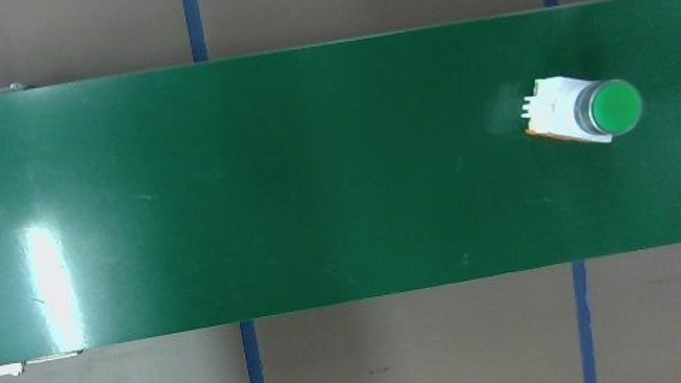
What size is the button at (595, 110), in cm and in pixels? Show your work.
Physical size ≈ 6.2 cm
Endpoints: (523, 107), (642, 113)
Apparent size = √((642 - 523)² + (113 - 107)²) = 119 px
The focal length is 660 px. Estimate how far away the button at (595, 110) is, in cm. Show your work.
Depth = focal length · physical size / apparent size = 660 · 6.2 / 119 = 34.4 cm
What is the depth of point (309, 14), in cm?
43.6
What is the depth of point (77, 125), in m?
0.365
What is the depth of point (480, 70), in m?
0.378
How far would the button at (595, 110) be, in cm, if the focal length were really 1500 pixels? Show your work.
Depth = focal length · physical size / apparent size = 1500 · 6.2 / 119 = 78.2 cm
